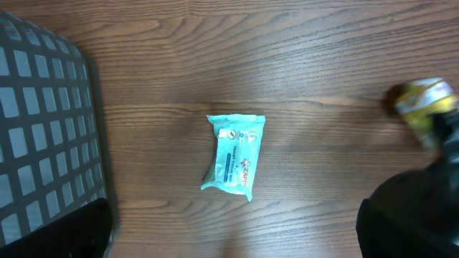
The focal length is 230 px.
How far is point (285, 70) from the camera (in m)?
0.336
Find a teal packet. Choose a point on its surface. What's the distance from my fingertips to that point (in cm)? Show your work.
Where the fingertips would meet: at (228, 211), depth ≈ 9.5 cm
Teal packet: at (238, 128), depth ≈ 34.3 cm
Forward = object depth - fingertip depth = 34.3 - 9.5 = 24.8 cm
Right of the fingertips ≈ 1.2 cm
Down from the fingertips ≈ -3.5 cm
Straight-line distance = sqrt(forward^2 + right^2 + down^2) = sqrt(24.8^2 + 1.2^2 + (-3.5)^2) = 25.1 cm
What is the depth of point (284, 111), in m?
0.346
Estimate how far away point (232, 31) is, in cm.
33.2
